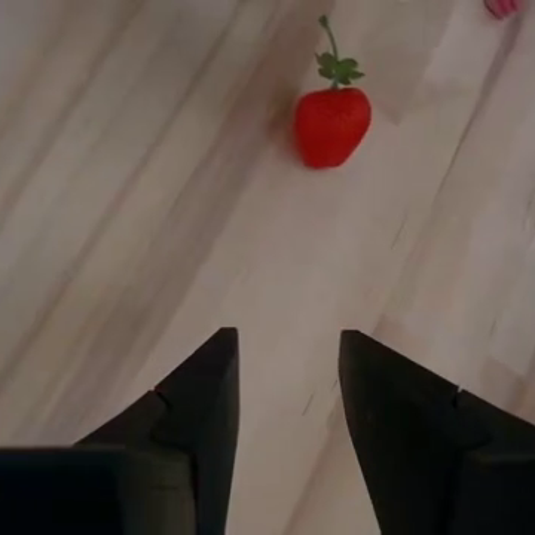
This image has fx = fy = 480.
left-right and up-down from the gripper's centerline to the red strawberry at (333, 110) (inches; positive means left and down) ... -1, -2
fingertips to the red strawberry at (333, 110) along approach axis (inches) ... 6
